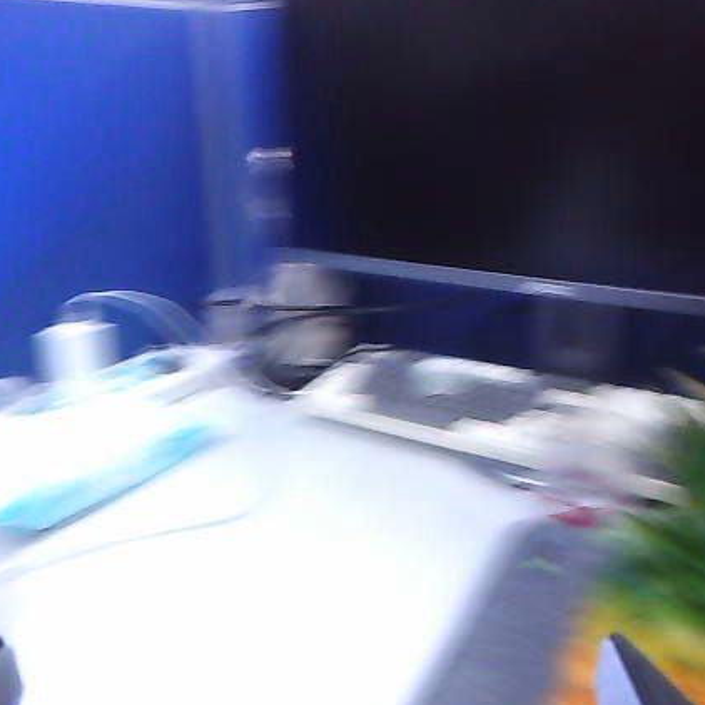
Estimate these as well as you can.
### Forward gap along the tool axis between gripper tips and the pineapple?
6.4 in

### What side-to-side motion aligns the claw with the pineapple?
5.4 in to the right

